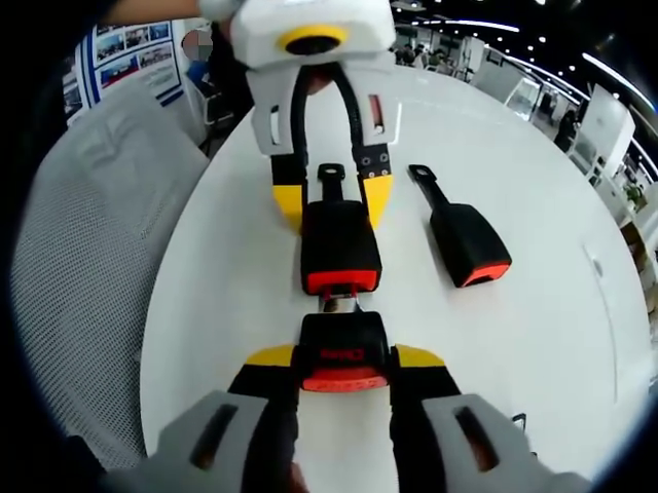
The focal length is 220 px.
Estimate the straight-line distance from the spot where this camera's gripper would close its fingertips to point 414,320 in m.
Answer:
0.05

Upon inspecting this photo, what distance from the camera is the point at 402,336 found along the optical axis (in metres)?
0.13

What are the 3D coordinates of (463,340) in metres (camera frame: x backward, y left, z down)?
(-0.129, -0.091, 0.065)

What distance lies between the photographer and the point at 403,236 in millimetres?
180

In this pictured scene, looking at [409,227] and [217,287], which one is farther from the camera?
[409,227]

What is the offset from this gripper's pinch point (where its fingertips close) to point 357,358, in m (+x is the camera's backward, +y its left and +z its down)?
(0.022, -0.007, -0.005)

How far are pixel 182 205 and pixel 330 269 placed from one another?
224mm

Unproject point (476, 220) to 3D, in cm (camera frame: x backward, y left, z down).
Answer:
(-15.4, -11.7, -2.6)

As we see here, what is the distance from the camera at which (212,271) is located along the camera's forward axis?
161 millimetres

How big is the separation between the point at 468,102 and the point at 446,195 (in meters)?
0.66

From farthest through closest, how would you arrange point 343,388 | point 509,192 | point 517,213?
point 509,192 → point 517,213 → point 343,388

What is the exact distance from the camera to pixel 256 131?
123 millimetres

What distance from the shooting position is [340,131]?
0.29m

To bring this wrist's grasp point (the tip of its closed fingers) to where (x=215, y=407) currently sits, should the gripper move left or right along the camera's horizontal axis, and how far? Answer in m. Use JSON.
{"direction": "left", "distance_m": 0.043}

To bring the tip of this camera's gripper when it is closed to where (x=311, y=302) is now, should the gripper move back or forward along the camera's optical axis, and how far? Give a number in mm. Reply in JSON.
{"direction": "forward", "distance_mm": 23}

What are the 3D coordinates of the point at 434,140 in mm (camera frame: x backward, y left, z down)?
(-293, -157, -179)

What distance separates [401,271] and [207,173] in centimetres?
26.7

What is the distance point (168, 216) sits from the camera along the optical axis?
20.1cm

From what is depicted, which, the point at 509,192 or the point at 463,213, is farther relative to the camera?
the point at 509,192

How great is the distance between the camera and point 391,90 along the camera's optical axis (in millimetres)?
109

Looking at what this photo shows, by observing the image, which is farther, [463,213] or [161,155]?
[161,155]

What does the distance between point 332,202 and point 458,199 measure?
0.478 feet

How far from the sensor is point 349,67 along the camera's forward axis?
96 mm

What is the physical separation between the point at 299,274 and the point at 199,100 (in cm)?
234.9

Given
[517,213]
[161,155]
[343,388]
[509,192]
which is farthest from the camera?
[509,192]

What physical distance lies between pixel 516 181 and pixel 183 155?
1.626ft

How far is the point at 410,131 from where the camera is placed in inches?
11.92
